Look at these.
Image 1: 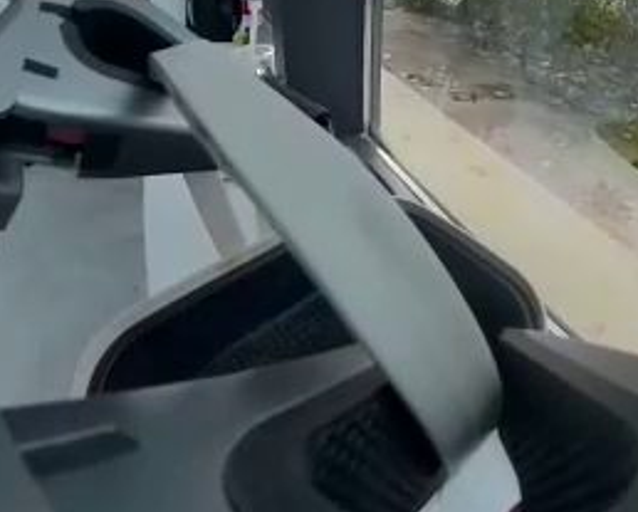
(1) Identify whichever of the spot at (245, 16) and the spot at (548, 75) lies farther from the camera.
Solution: The spot at (245, 16)
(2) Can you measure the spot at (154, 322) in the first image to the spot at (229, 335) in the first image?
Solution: About 5.2 centimeters
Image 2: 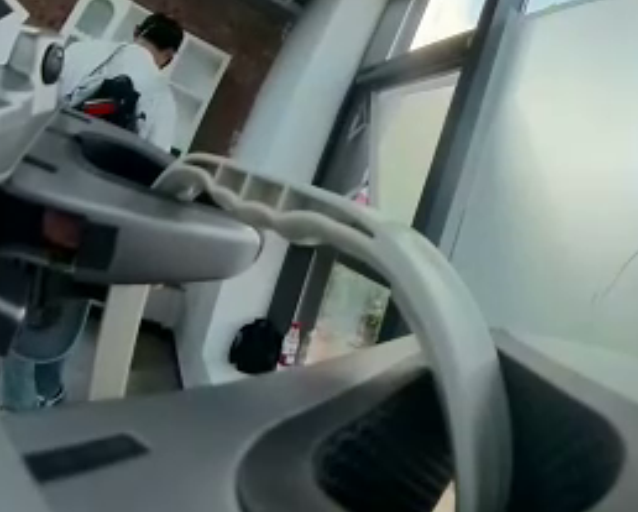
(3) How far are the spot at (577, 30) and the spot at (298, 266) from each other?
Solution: About 153.4 centimeters
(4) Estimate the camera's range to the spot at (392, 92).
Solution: About 163.8 centimeters
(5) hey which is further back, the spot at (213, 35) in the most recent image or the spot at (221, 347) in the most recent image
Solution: The spot at (213, 35) in the most recent image
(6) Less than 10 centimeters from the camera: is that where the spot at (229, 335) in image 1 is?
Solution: No
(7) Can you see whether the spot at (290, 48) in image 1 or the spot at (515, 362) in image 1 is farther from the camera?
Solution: The spot at (290, 48) in image 1
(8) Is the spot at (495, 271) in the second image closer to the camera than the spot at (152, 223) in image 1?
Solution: No
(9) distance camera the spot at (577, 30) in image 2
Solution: About 73.2 centimeters
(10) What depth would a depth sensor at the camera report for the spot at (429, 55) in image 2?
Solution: About 126.7 centimeters
